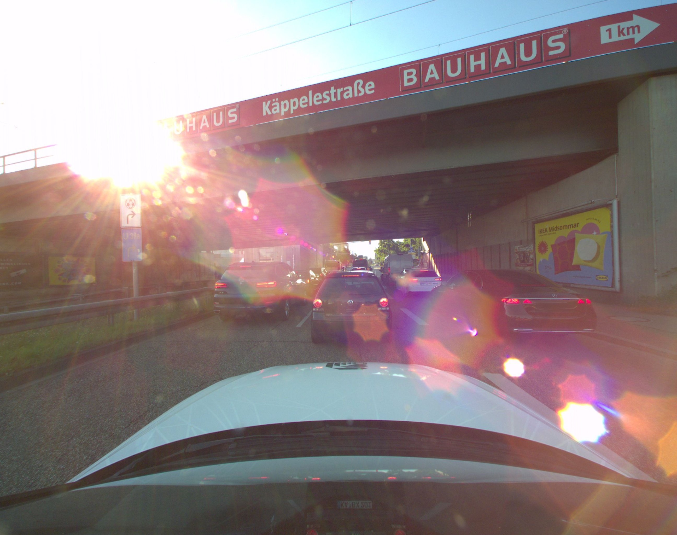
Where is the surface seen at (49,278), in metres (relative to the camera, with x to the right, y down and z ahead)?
(-24.78, 1.02, 21.38)

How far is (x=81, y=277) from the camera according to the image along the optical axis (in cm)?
2373

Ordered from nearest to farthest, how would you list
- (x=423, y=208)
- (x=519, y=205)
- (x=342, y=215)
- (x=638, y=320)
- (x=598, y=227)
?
(x=638, y=320)
(x=598, y=227)
(x=519, y=205)
(x=423, y=208)
(x=342, y=215)

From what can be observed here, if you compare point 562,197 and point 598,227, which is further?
point 562,197

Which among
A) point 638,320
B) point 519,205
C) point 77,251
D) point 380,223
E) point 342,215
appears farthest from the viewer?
point 77,251

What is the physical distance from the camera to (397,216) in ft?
62.5

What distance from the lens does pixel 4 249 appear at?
18842 mm

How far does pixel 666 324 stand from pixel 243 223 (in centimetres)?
2031

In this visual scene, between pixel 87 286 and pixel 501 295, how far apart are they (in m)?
33.7

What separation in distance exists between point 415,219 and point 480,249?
5.24 meters

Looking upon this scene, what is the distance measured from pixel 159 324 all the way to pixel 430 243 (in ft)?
97.4

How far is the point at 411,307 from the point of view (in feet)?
31.4

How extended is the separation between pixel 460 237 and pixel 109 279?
113 feet

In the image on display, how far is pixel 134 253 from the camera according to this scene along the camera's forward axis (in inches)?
1152

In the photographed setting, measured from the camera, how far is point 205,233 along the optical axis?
23.4 metres

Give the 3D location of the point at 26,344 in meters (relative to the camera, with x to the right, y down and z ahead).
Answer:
(-5.91, 1.45, 4.73)

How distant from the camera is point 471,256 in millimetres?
18754

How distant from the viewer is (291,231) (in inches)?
934

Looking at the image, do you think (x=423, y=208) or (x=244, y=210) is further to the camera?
(x=423, y=208)

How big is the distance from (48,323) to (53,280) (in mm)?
26179

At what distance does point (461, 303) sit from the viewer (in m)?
6.43

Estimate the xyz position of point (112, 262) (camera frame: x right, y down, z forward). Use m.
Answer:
(-24.33, -0.38, 26.73)
